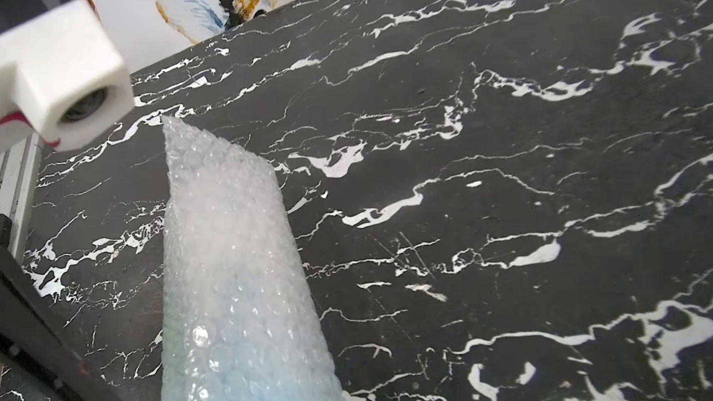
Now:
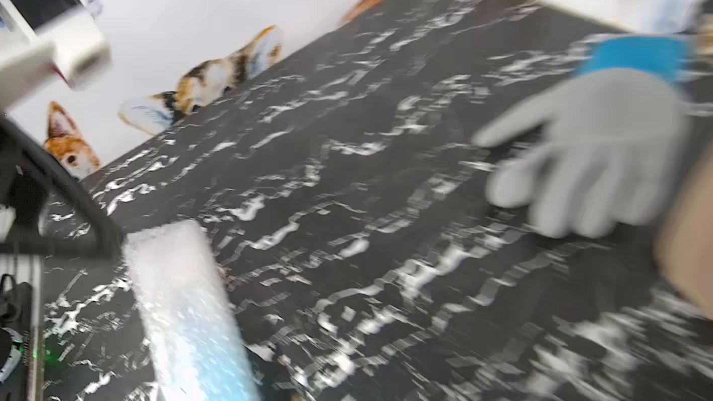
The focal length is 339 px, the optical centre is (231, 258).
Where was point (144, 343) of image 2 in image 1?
[158, 341]
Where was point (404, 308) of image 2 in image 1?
[649, 389]
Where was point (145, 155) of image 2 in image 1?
[185, 66]
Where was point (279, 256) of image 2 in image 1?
[390, 243]
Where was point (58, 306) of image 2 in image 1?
[42, 256]
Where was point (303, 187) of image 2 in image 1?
[434, 138]
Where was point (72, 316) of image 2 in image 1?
[58, 275]
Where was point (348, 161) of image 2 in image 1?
[519, 107]
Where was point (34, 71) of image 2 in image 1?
moved
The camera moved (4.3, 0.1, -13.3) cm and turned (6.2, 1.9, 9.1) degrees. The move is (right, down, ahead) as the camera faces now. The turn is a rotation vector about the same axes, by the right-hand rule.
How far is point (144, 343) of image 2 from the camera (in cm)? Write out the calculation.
Match in image 1: (158, 341)
Lens distortion: small
Corrected for the turn = (158, 341) rotated by (-6.2, -1.9, -9.1) degrees = (161, 394)
Parallax in y = 394 − 343 = 51 px
Pixels from centre = 394 − 258 = 136 px
Depth = (focal length × move down − pixels from centre × move ahead) / parallax = (339 × 0.1 − 136 × (-13.3)) / 51 = (33.9 − (-1808.8)) / 51 = 1842.7 / 51 = 36.1 cm
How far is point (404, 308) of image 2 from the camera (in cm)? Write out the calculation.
Match in image 1: (649, 389)
Lens distortion: small, but non-square pixels can throw off triangulation
Estimated depth ≈ 28.4 cm
